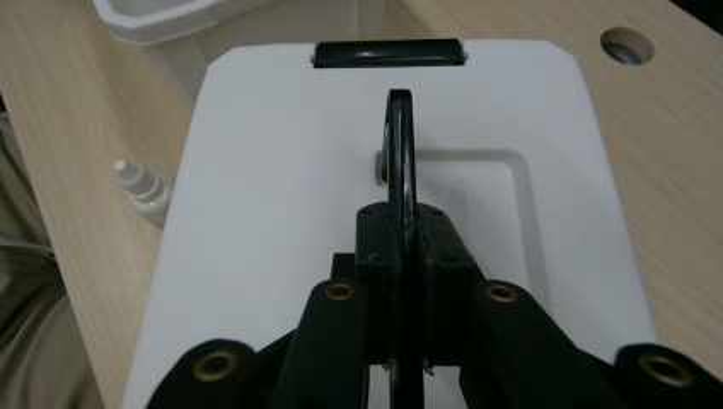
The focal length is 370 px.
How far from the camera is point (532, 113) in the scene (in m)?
0.177

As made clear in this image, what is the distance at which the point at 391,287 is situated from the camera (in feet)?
0.252

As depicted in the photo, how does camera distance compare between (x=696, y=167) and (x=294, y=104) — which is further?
(x=696, y=167)

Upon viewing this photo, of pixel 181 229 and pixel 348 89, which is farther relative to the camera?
pixel 348 89

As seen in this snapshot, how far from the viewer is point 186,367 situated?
55 mm

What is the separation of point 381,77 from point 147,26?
122 millimetres

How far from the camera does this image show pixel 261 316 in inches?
5.60

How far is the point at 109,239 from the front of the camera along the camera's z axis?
0.281 meters

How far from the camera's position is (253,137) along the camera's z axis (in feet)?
0.590

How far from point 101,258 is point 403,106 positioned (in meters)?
0.274

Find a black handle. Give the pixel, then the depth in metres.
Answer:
(401, 162), 0.103 metres

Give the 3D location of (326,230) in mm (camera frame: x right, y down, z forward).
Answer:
(-15, 12, 162)

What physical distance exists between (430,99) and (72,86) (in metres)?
0.345

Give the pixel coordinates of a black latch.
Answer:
(389, 51)

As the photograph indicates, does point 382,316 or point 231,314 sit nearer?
point 382,316

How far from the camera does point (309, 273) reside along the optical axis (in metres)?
0.152

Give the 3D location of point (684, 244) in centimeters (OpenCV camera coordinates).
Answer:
(23.8, 3.0, 27.1)

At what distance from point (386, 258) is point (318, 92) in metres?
0.131

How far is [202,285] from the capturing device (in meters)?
0.152
